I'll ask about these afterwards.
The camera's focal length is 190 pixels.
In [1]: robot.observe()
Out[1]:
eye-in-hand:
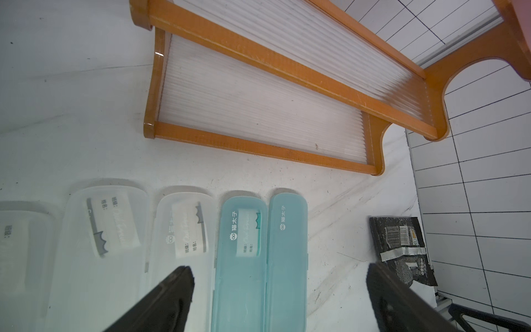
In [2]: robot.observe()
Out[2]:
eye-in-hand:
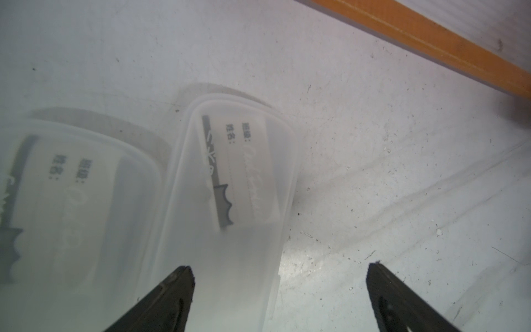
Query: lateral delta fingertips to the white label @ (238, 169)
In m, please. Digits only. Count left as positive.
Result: +0.022
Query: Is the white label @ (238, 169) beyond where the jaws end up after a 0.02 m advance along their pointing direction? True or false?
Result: true
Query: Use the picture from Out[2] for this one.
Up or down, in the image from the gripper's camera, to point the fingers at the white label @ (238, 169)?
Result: up
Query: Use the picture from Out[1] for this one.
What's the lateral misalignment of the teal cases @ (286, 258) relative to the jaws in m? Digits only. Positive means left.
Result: -0.025
